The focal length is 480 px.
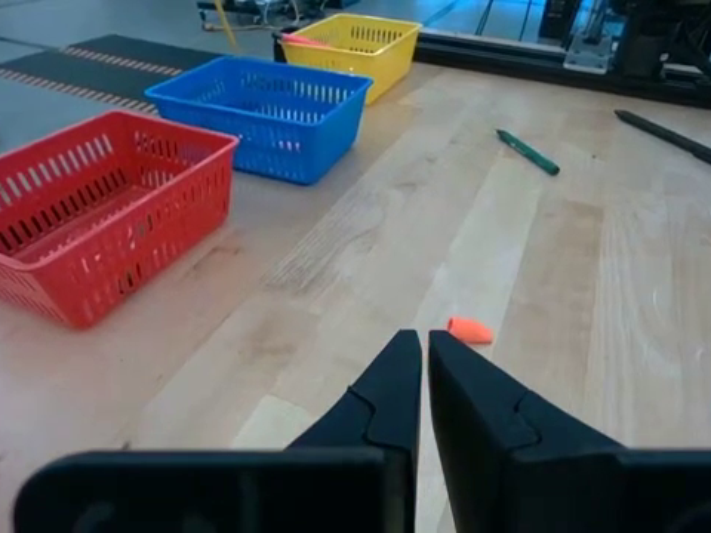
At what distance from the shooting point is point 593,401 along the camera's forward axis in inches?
8.75

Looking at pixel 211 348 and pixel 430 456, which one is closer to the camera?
pixel 430 456

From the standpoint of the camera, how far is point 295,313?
27.1 cm

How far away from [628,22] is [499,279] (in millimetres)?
433

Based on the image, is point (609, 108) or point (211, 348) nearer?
point (211, 348)

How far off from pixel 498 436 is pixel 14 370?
259 mm

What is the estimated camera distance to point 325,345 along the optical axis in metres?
0.252

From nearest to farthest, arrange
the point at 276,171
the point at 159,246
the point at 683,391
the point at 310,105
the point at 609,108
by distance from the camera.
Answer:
the point at 683,391 → the point at 159,246 → the point at 276,171 → the point at 310,105 → the point at 609,108

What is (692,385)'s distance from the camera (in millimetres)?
230

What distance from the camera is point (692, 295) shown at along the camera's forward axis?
0.282m

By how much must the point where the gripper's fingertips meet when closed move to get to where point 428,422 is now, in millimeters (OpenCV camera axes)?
(17, 50, 106)

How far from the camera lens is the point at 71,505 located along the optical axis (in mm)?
37

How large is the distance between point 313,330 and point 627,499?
0.230 metres

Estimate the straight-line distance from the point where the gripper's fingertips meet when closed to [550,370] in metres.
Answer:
0.157

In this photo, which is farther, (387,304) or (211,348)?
(387,304)

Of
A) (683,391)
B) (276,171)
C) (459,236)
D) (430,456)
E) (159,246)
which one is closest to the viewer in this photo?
(430,456)

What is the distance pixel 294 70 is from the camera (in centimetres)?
43.3

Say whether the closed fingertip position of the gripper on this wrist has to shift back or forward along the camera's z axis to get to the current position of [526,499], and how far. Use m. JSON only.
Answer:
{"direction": "back", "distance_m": 0.056}

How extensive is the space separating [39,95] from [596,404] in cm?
337.5

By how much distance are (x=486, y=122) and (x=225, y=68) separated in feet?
0.850

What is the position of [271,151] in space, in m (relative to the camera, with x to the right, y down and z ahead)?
(-0.063, -0.086, 0.366)

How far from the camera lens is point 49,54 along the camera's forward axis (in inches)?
132.31

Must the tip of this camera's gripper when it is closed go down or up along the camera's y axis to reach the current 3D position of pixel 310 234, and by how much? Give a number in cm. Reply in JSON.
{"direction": "up", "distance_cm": 4.2}

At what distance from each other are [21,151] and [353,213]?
0.209 metres

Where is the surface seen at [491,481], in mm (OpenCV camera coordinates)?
(18, 29, 64)

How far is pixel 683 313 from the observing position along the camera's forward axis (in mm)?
269

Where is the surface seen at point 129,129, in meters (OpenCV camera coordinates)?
(-0.159, -0.097, 0.347)
